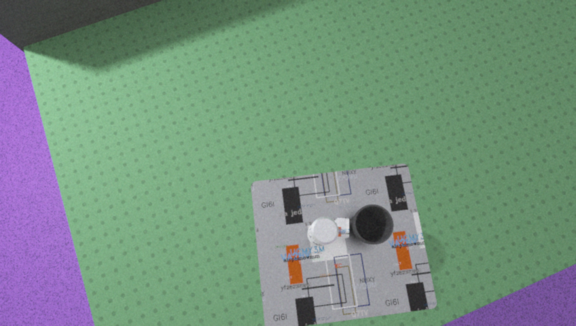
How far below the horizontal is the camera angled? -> Approx. 76 deg
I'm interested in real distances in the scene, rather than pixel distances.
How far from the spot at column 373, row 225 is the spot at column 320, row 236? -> Approx. 0.19 meters
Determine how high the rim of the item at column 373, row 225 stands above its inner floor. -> Approx. 0.07 meters
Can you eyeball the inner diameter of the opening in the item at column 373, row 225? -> Approx. 0.08 meters
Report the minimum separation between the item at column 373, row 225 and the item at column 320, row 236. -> Approx. 0.04 meters
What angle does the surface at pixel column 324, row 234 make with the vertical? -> Approx. 90 deg
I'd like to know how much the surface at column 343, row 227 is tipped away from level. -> Approx. 0 deg
